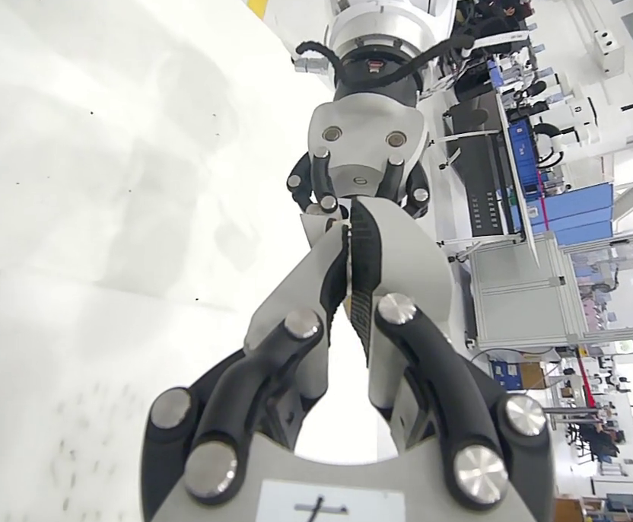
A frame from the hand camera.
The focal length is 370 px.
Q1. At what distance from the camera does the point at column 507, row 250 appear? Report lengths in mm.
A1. 3277

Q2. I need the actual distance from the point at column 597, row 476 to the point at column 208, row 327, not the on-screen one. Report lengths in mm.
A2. 7207

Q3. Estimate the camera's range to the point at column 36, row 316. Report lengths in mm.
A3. 252

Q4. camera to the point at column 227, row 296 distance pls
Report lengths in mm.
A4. 380

